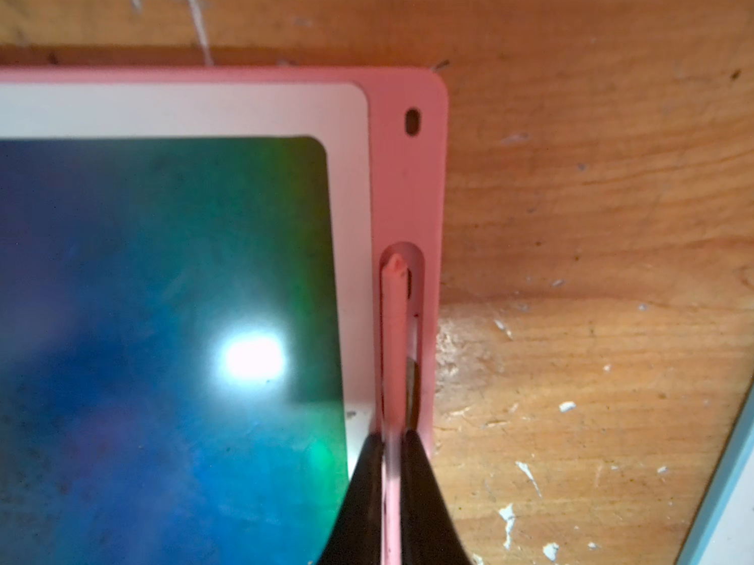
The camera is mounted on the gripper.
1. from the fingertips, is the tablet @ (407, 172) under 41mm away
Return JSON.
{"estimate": false}
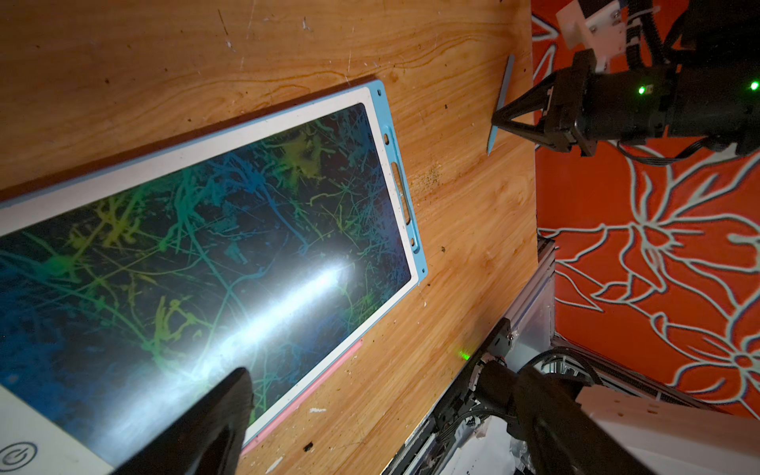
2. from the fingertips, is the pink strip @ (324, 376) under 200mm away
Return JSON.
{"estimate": true}
